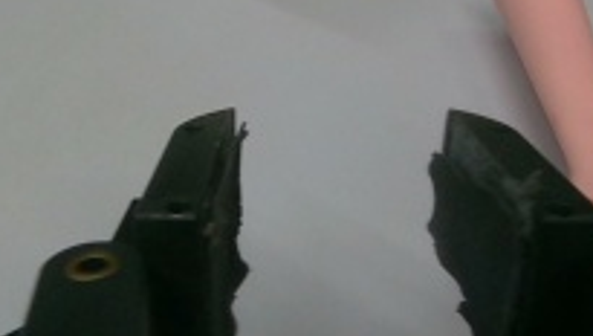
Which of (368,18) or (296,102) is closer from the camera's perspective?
(296,102)

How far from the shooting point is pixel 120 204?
0.641 feet

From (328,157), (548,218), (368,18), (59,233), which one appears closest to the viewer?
(548,218)

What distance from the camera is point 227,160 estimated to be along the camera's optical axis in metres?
0.089

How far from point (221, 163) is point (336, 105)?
144mm

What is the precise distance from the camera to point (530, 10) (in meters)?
0.218

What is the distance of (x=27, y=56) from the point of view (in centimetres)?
23.9

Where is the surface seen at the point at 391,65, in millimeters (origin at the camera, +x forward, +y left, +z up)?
(243, -37, 40)

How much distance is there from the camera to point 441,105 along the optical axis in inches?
9.01

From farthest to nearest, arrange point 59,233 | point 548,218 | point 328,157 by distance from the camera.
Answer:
point 328,157 > point 59,233 > point 548,218

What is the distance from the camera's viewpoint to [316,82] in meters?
0.235

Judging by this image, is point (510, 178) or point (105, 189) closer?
point (510, 178)

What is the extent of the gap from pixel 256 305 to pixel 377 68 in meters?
0.109

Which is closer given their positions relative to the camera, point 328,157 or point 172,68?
point 328,157

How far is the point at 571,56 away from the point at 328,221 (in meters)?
0.096

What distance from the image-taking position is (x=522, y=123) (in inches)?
8.84

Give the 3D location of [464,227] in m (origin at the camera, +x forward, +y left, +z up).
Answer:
(0.093, -0.024, -0.009)

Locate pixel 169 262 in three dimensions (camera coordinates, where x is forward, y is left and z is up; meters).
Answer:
(0.074, 0.015, -0.011)

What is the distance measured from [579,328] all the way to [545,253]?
1.2 centimetres

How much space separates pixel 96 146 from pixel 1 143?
3.3cm

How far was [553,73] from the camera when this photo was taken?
0.668 feet

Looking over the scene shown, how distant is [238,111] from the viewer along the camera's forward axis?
0.735 ft

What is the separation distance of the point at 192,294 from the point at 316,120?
0.496 feet
